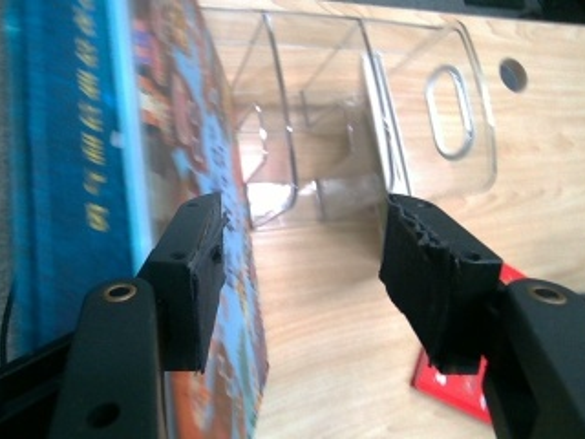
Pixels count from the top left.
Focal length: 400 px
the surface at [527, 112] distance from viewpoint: 562 millimeters.
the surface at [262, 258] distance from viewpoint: 382 millimeters.
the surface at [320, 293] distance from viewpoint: 399 millimeters.
